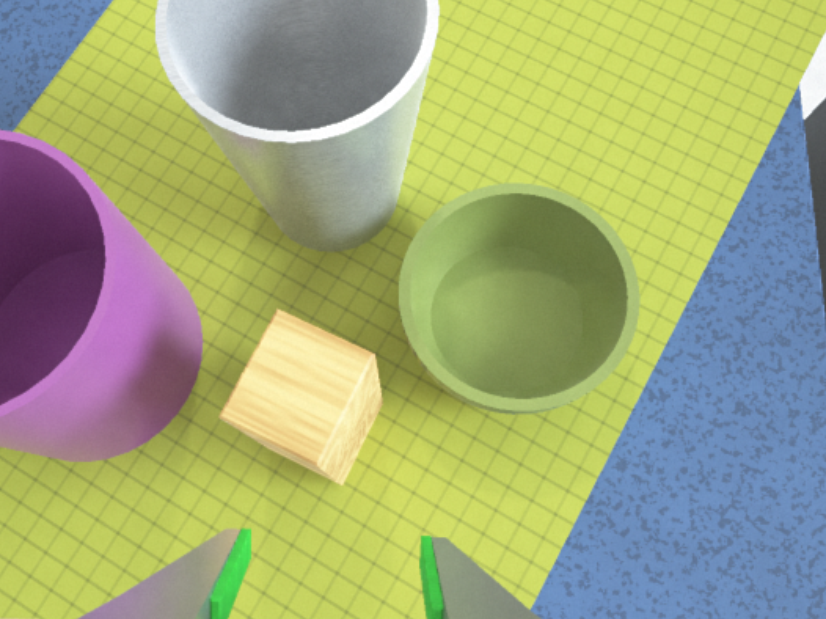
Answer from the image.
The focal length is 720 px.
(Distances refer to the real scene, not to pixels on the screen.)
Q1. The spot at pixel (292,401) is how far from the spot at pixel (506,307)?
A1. ~11.4 cm.

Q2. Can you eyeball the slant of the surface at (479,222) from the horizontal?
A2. ~74 deg.

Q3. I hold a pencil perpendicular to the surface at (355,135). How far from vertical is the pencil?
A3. ~85 deg.

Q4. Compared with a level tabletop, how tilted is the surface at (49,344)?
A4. ~0 deg.

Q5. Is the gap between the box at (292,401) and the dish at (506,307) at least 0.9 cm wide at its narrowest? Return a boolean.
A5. True

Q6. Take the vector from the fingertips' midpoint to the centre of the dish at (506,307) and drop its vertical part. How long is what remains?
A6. ~10.1 cm.

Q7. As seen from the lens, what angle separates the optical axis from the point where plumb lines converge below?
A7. ~17 deg.

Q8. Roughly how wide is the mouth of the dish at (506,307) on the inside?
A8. ~7.5 cm.

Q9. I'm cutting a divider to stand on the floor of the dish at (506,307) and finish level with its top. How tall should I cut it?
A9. ~2.9 cm.

